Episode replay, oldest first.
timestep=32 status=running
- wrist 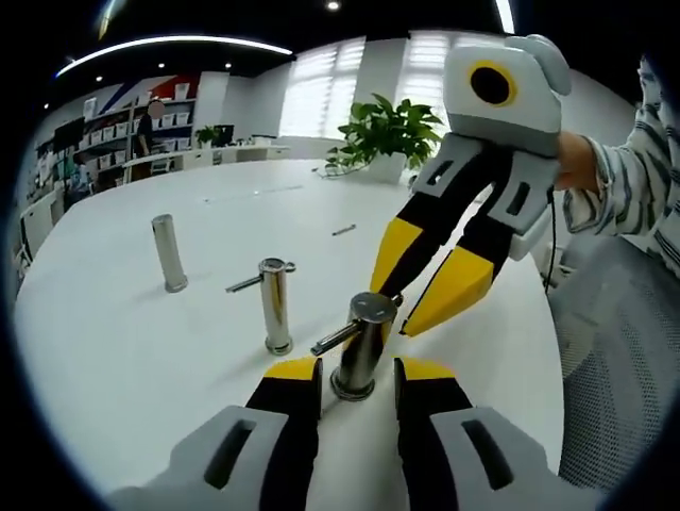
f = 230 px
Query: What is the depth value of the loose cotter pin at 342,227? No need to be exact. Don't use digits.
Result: Thirty-three centimetres.
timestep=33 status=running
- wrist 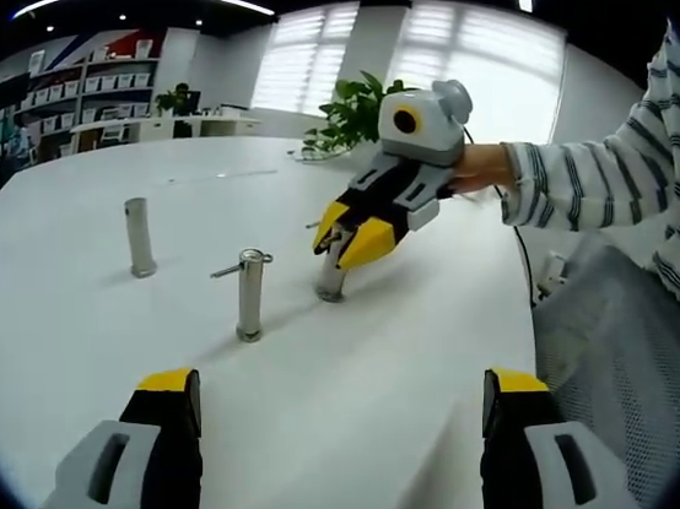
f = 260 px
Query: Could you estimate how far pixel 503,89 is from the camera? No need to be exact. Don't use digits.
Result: One hundred sixty-five centimetres.
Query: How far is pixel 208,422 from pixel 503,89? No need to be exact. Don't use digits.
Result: Two hundred seventy-one centimetres.
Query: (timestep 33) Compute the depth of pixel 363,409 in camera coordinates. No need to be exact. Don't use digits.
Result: Thirteen centimetres.
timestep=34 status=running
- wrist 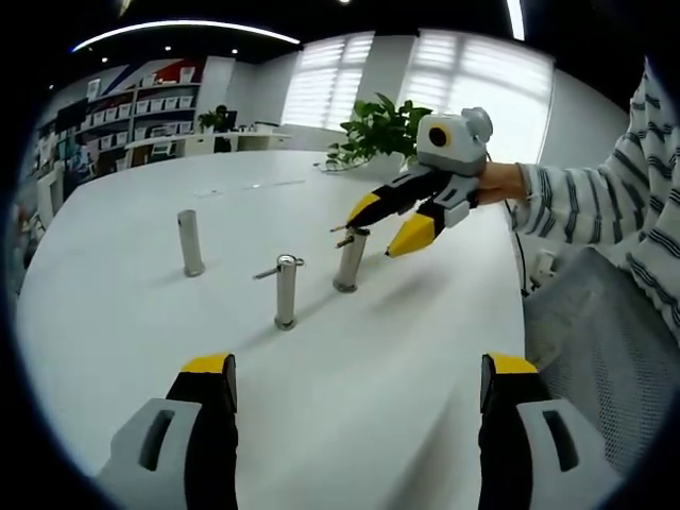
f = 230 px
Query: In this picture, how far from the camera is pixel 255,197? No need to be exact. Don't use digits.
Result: Forty centimetres.
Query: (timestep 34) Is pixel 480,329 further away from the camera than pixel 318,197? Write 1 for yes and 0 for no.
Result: 0
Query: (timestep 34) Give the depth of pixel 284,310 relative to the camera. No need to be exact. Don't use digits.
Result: Sixteen centimetres.
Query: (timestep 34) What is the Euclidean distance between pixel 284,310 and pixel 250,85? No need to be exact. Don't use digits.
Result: Five hundred ninety-seven centimetres.
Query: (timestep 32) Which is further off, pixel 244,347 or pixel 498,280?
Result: Pixel 498,280.
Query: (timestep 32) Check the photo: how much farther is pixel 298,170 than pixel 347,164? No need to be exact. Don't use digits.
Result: Eleven centimetres.
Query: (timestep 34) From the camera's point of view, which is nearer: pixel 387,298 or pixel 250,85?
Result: Pixel 387,298.
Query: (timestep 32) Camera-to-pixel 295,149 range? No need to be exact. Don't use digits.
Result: Three hundred forty-two centimetres.
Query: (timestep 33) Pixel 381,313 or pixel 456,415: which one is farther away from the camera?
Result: Pixel 381,313.
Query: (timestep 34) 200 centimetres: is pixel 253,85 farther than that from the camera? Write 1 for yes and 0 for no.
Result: 1
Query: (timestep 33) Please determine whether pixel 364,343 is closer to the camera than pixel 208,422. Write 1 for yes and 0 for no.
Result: 0
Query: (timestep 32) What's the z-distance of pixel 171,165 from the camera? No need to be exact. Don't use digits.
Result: Two hundred seventy-nine centimetres.
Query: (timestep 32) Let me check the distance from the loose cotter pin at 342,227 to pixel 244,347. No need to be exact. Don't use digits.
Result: Twenty-four centimetres.
